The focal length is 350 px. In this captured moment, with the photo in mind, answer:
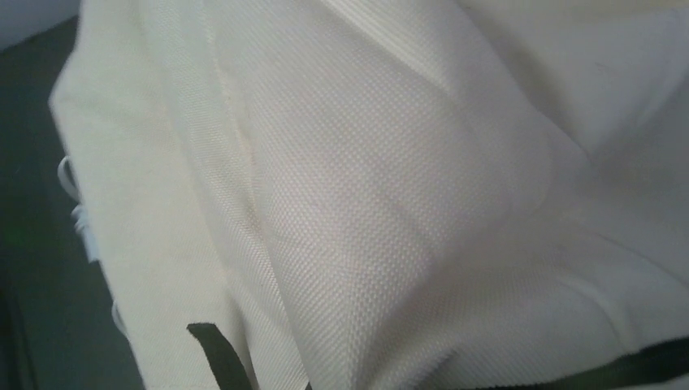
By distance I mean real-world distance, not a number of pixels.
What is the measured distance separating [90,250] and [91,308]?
5.4cm

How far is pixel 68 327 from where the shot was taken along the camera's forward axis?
1.014 ft

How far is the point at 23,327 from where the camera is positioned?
313 millimetres

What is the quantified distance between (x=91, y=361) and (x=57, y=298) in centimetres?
7.1

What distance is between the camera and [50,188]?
14.22 inches

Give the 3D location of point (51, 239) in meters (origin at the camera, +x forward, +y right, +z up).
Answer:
(0.341, -0.283, -0.042)

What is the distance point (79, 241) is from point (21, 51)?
287mm

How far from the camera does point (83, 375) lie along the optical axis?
0.293 metres

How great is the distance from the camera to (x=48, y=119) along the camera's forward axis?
1.294 ft

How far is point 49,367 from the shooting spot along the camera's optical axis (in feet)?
0.979

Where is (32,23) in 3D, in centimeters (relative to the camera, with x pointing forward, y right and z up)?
(46.0, -40.5, 22.7)

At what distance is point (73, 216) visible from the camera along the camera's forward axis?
0.347 metres

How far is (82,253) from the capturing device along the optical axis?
333 millimetres

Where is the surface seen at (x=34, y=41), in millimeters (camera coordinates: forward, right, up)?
(442, -388, 196)

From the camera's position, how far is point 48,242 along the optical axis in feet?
1.116
